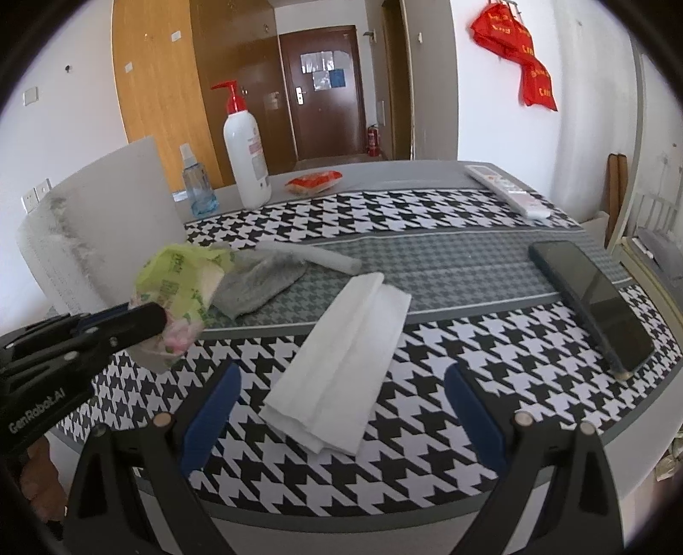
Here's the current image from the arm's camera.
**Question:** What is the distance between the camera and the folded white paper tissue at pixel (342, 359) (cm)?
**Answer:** It's 14 centimetres away.

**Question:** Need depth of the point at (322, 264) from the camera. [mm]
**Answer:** Depth: 223 millimetres.

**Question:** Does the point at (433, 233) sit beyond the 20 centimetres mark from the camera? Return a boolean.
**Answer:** True

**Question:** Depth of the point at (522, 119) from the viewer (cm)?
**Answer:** About 91 centimetres from the camera.

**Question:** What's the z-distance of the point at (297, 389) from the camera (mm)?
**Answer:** Around 130 millimetres.

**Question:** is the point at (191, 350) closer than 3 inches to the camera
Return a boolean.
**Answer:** False

